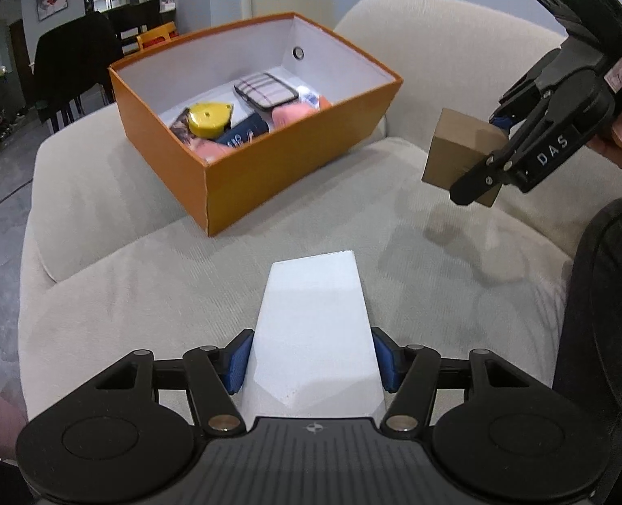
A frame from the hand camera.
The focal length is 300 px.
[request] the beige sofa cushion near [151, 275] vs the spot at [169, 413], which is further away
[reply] beige sofa cushion near [151, 275]
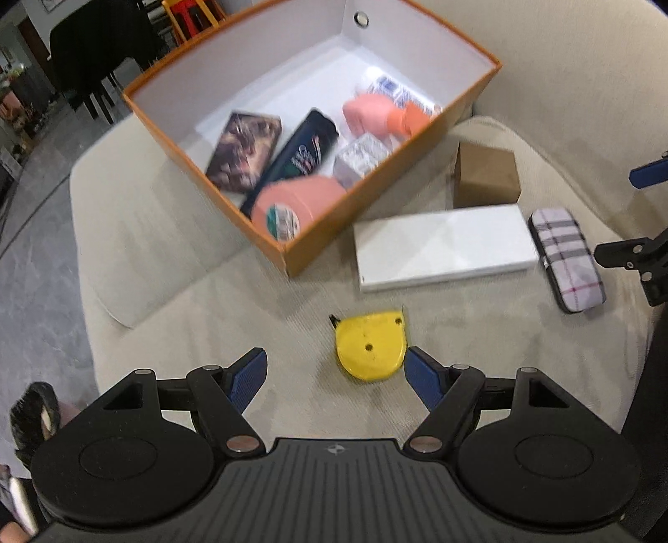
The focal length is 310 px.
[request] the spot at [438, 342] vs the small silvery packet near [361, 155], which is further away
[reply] small silvery packet near [361, 155]
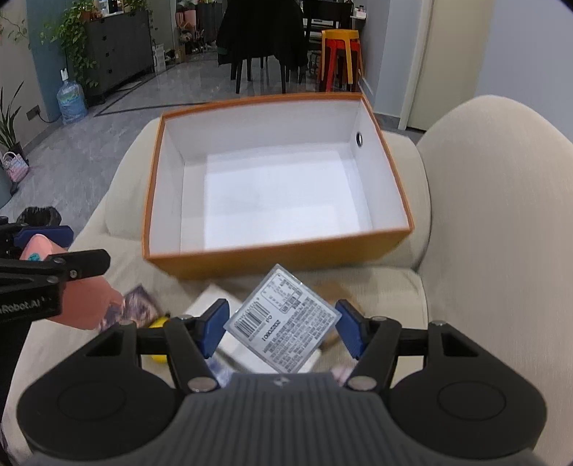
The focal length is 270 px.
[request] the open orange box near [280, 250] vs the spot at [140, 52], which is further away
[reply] spot at [140, 52]
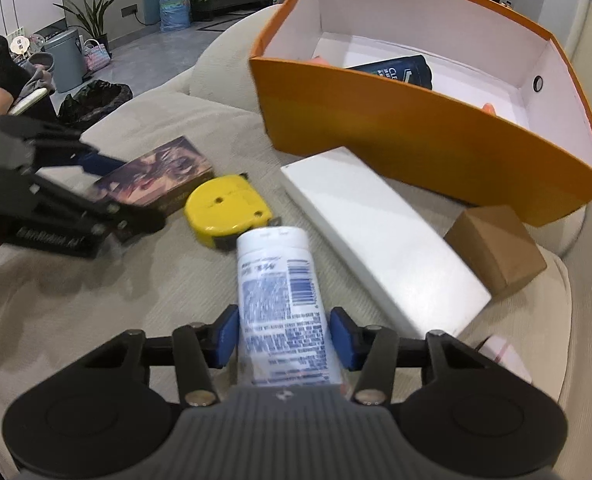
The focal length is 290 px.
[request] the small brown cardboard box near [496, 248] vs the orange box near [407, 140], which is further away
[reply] orange box
